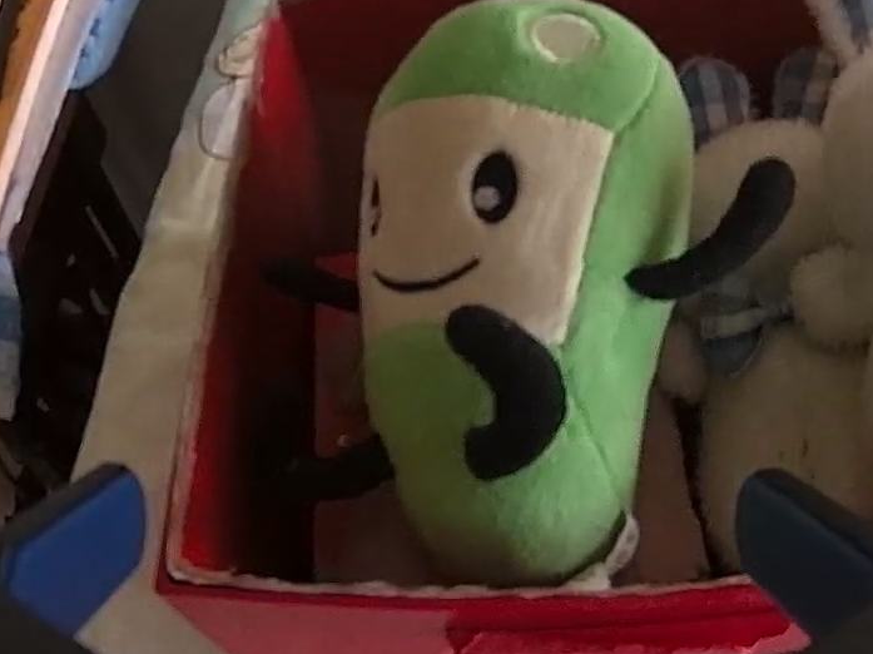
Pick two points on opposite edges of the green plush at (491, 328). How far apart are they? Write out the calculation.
True size ≈ 11.3 cm
Edges: (402, 502), (644, 34)
Size in the image = √((644 - 402)² + (502 - 34)²) = 527 px
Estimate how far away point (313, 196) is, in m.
0.301
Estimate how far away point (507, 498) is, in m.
0.180
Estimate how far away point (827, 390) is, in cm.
21.5
